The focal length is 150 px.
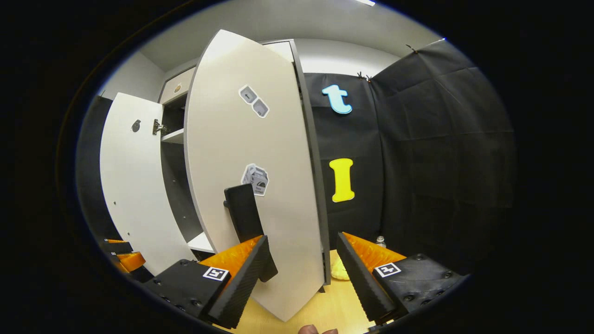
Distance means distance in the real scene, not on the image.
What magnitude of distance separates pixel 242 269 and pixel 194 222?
586mm

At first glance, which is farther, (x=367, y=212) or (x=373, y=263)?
(x=367, y=212)

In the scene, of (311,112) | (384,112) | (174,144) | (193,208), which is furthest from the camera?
(384,112)

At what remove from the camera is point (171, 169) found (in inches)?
15.83

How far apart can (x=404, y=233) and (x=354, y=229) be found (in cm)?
39.1

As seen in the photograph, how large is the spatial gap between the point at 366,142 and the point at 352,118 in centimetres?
21.1

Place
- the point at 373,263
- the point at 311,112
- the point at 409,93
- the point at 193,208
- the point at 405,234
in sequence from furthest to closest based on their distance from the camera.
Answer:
the point at 405,234 → the point at 409,93 → the point at 193,208 → the point at 311,112 → the point at 373,263

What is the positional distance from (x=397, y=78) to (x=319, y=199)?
1020 millimetres

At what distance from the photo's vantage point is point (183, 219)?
409 mm

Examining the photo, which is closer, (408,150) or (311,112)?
(311,112)

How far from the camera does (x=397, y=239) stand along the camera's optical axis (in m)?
0.808

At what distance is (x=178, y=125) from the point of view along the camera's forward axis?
0.435m

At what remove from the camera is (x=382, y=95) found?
2.736 ft

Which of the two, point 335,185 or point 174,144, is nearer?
point 174,144

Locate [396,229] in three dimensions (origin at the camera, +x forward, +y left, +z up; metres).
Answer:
(0.833, -0.719, -0.493)

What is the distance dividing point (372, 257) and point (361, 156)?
96.6 centimetres

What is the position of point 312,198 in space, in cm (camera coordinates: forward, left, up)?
(32.8, -3.2, -7.1)

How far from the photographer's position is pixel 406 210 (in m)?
0.763

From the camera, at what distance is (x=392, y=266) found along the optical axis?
0.058 meters

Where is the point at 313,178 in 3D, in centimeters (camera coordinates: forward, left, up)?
(33.5, -3.4, -2.1)

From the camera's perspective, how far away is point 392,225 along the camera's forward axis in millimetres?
868

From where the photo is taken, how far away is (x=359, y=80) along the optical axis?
3.073ft

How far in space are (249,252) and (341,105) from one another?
3.490 ft
